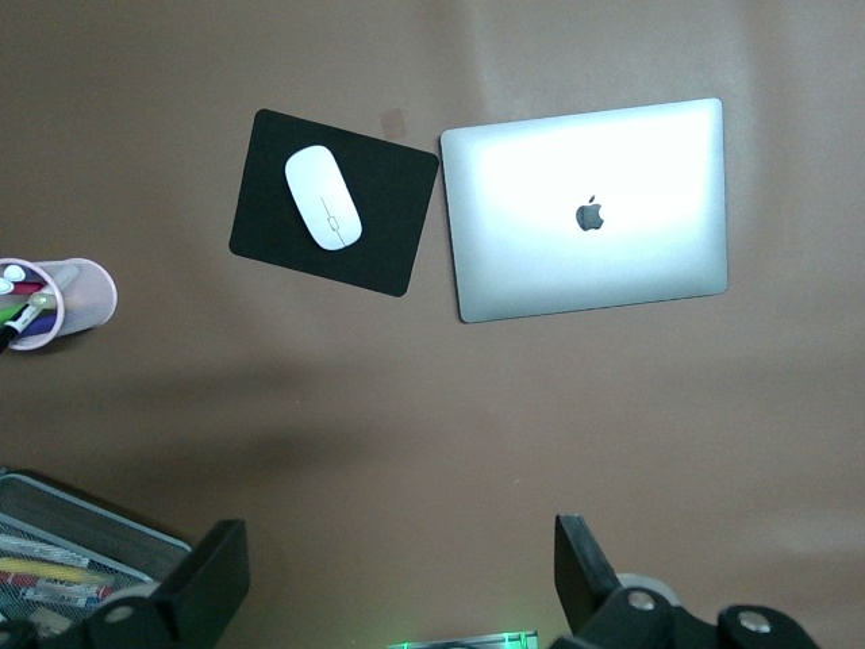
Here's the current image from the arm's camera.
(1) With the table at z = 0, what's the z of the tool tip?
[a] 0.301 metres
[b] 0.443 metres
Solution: b
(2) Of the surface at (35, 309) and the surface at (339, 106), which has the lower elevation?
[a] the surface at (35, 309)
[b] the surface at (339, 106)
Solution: b
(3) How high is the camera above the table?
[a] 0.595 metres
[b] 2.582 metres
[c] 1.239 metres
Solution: a
